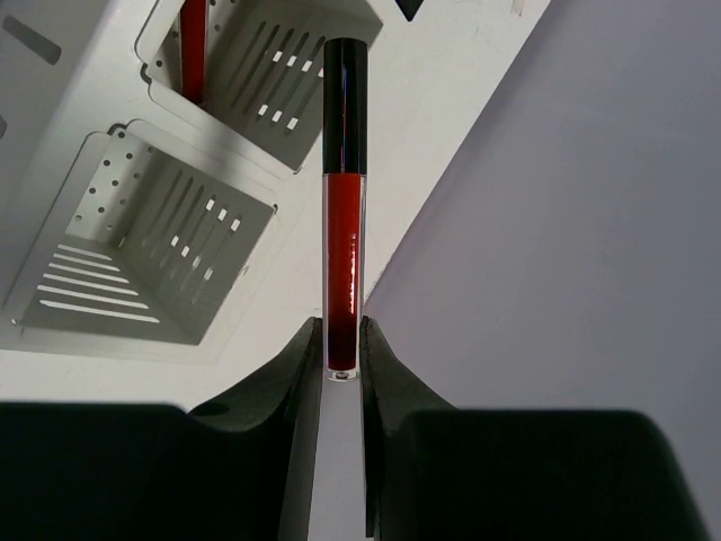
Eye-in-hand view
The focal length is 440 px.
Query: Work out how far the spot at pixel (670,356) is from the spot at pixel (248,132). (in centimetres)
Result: 38cm
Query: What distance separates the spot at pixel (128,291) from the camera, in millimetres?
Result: 219mm
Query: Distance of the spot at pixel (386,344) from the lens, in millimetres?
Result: 116mm
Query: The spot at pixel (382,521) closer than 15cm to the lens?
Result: yes
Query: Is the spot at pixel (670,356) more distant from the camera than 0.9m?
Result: no
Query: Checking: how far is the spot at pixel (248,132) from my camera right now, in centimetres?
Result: 22cm
